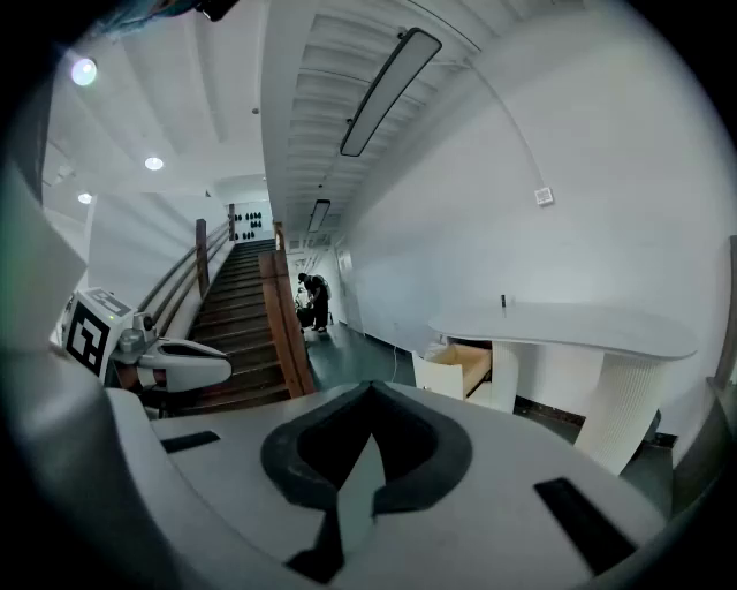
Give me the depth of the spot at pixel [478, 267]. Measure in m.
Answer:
1.11m from the camera.
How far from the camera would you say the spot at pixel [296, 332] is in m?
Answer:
It's roughly 0.95m from the lens.
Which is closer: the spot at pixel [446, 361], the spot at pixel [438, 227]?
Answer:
That's the spot at pixel [446, 361].
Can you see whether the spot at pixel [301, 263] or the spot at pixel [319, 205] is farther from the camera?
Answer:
The spot at pixel [301, 263] lies farther out.
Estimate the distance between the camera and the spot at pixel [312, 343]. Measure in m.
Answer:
3.25m or so.
